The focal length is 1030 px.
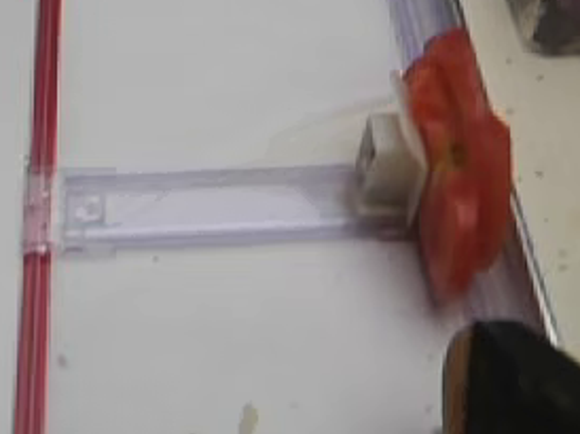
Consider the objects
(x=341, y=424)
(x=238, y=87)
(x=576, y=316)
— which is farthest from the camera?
(x=238, y=87)

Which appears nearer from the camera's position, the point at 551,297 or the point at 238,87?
the point at 551,297

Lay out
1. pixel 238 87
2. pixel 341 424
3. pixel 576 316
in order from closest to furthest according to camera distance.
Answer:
pixel 341 424 → pixel 576 316 → pixel 238 87

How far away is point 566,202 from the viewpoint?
433 millimetres

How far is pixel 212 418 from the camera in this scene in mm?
370

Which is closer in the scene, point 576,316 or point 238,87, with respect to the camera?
point 576,316

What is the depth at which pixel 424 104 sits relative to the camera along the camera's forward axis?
0.385 meters

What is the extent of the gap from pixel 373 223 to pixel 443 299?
49 millimetres

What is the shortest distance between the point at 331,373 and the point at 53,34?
20.2 cm

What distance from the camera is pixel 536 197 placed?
434 mm

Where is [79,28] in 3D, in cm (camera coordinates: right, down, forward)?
(-9.7, -8.7, 46.8)

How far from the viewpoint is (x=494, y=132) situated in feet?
1.191

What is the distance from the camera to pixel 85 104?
44.3 centimetres

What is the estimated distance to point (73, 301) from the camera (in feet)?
1.279

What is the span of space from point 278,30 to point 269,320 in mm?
151

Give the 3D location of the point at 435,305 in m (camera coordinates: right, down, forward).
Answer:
(0.054, 0.033, 0.404)

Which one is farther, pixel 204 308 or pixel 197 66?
pixel 197 66

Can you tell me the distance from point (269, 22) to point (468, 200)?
0.157 metres

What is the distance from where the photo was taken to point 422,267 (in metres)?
0.412

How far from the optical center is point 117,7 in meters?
0.477

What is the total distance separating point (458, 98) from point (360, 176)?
5.3 cm

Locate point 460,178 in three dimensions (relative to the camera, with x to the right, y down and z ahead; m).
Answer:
(0.059, -0.014, 0.371)

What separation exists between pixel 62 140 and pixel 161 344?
0.104 metres
